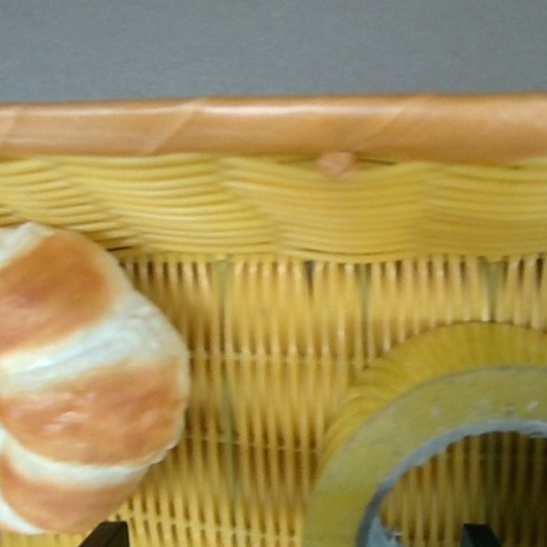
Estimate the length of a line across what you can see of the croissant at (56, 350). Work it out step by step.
Physical span ≈ 9.2 cm
Endpoints: (41, 226), (78, 532)
Span in pixels = √((78 − 41)² + (532 − 226)²) = 308 px
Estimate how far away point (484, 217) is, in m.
0.149
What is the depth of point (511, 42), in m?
0.167
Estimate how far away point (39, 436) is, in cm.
15.2
